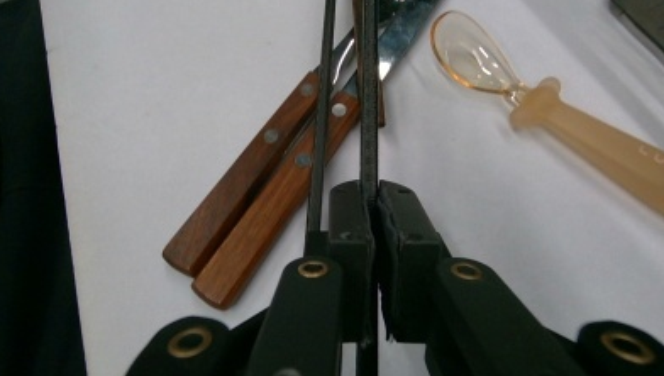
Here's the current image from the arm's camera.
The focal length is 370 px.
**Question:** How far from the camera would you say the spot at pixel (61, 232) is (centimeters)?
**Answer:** I'd say 20.9 centimeters.

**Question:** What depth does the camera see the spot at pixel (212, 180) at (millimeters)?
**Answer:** About 153 millimeters.

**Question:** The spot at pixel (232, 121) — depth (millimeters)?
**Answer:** About 164 millimeters.

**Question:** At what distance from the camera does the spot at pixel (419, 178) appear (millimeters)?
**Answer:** That's 147 millimeters.

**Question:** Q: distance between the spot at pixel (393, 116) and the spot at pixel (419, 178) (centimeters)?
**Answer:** Roughly 3.1 centimeters.

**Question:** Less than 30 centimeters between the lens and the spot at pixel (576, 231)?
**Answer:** yes

